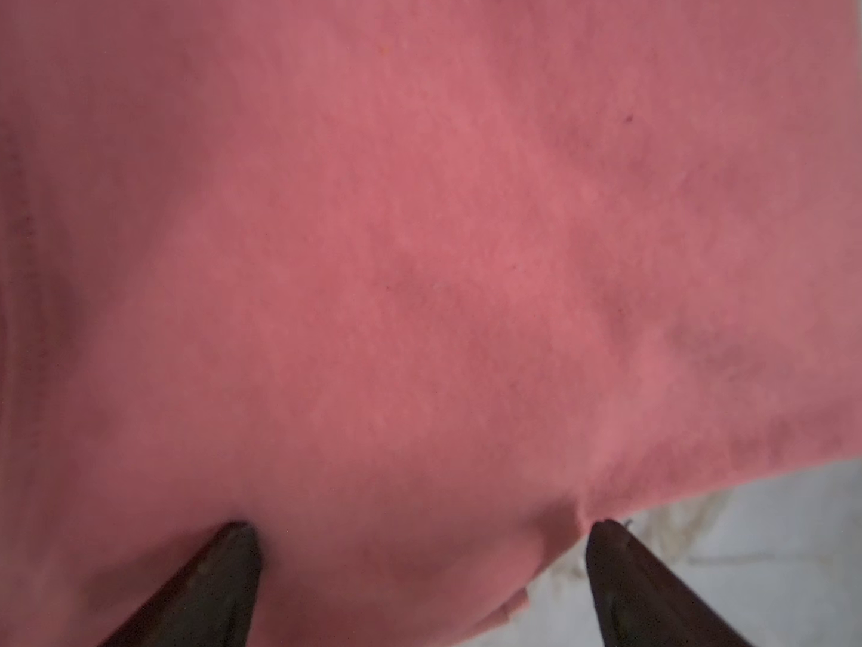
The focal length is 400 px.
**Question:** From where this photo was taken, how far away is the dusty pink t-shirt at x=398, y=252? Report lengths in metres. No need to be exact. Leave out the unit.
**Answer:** 0.08

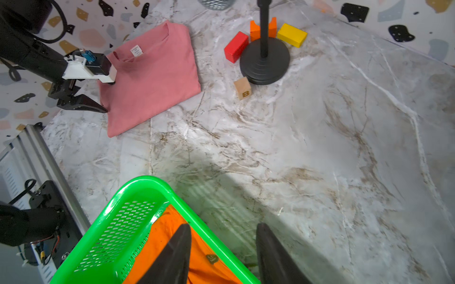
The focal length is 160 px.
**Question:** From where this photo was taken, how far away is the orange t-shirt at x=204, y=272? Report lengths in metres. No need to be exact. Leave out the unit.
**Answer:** 0.27

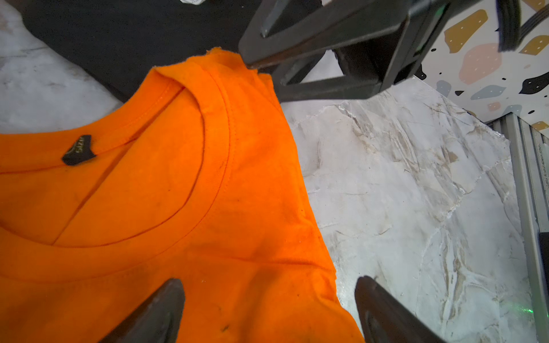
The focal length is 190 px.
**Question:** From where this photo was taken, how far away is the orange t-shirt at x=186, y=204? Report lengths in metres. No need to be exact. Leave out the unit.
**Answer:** 0.12

